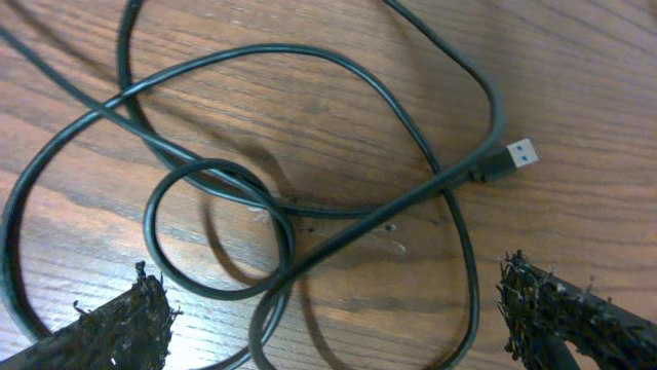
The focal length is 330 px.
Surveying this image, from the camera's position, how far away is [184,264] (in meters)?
0.16

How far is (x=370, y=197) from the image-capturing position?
17.7 centimetres

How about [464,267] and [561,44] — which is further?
[561,44]

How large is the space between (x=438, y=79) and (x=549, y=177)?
8.6 centimetres

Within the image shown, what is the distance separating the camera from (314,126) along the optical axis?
0.585 feet

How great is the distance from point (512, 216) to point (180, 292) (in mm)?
180

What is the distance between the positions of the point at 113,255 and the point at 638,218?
289 mm

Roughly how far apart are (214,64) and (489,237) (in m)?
0.18

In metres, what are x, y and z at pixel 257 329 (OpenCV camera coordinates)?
(-0.033, 0.071, 0.162)

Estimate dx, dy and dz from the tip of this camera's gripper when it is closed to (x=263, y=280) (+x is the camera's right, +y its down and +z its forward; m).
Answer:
(-0.030, 0.013, 0.070)

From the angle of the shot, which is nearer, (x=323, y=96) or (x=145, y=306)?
(x=145, y=306)

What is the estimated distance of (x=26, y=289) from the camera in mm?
152

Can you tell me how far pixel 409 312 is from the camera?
0.562 feet

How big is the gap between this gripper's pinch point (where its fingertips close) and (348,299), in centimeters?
7.8

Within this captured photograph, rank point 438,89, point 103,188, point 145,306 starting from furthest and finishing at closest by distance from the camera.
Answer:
point 438,89, point 103,188, point 145,306

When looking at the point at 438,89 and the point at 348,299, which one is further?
the point at 438,89

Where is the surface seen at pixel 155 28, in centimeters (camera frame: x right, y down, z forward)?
(-9.0, -8.2, 17.5)

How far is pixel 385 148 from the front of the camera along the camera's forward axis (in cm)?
18.1

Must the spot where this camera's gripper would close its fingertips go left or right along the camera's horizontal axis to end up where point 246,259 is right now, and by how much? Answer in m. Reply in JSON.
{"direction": "left", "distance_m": 0.039}

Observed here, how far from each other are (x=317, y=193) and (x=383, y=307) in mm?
67

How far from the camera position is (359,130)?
18.1cm

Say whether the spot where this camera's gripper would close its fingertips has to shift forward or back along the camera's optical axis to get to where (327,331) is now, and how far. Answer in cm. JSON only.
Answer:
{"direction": "forward", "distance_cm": 7.0}

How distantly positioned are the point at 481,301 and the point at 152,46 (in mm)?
221

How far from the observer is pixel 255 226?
0.549ft

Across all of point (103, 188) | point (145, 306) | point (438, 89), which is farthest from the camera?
point (438, 89)

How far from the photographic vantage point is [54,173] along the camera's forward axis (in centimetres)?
16.0

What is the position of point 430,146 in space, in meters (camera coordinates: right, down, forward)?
(0.059, -0.021, 0.185)
